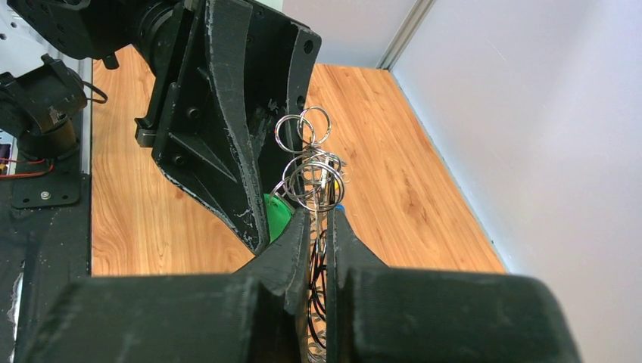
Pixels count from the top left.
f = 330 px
Operator: Find the distance between the point at (118,208) and the camera.
Robot: 45.8 cm
Operator: Find the distance between the point at (256,238) and the camera.
Robot: 16.1 cm
Operator: Find the distance between the point at (506,83) and the camera.
Robot: 66.2 cm
Operator: Find the distance between the point at (95,19) and the camera.
Robot: 21.8 cm
Operator: Find the distance between the point at (345,90) and the camera.
Robot: 80.3 cm
Operator: Find the distance between the point at (453,141) and the camera.
Robot: 78.3 cm
Operator: What's the depth of the point at (194,233) in this frame?
Robot: 47.6 cm
